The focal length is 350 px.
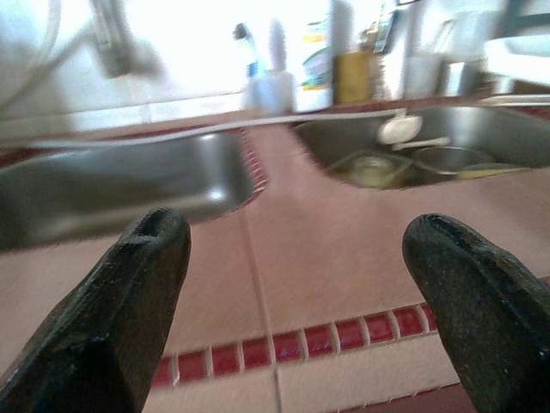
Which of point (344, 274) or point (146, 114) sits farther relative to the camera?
point (146, 114)

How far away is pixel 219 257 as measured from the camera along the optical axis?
29.0 centimetres

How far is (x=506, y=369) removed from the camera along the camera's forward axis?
63mm

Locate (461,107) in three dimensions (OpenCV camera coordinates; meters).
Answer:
(0.358, -0.189, 0.662)

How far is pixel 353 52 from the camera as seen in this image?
652mm

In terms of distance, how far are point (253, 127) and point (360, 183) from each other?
0.747 feet

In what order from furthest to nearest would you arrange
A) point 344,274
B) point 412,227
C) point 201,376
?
point 344,274 > point 201,376 > point 412,227

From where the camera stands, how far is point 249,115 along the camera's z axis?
0.652 m

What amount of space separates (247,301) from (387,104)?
21.55 inches

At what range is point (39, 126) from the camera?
643 millimetres

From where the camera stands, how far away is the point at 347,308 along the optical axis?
9.08 inches

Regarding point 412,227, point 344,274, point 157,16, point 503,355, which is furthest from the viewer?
point 157,16

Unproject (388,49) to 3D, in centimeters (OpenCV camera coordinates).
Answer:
(20.1, -27.8, 61.7)

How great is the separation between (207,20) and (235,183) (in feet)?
0.957

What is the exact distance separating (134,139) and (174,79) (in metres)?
0.143

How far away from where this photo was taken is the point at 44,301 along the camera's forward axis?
0.261m

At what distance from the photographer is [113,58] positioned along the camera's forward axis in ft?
1.809

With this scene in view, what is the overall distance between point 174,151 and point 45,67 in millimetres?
258

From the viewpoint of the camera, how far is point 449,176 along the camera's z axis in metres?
0.587

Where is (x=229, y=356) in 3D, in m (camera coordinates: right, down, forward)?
(-0.028, 0.091, 0.210)

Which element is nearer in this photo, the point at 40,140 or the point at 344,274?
the point at 344,274

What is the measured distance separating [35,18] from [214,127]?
33.1 cm

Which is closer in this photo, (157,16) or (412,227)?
(412,227)
